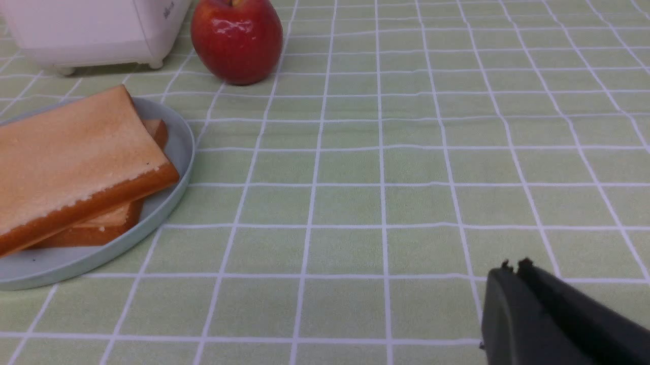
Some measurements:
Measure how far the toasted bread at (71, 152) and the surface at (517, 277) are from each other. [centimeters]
29.6 cm.
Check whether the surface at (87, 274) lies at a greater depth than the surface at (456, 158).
No.
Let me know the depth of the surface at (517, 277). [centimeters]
10.3 cm.
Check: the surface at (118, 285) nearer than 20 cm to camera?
No.
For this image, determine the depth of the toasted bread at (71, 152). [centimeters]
30.3 cm.
